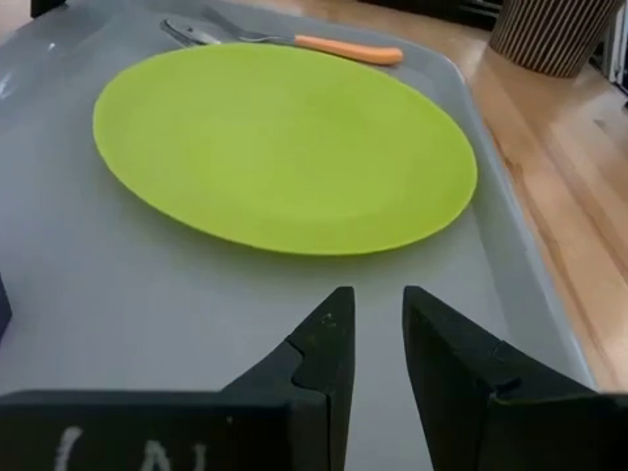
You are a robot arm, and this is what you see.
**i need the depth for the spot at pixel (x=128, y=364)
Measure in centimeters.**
17.1

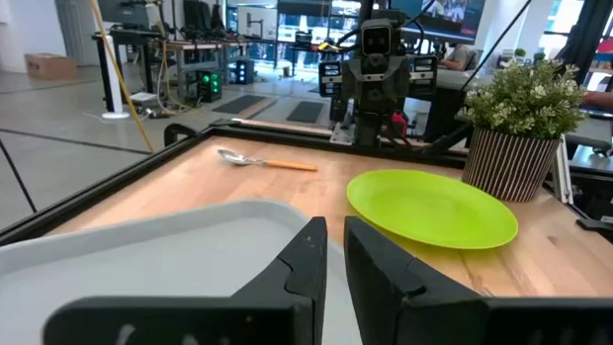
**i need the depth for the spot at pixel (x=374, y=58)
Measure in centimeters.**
51.3

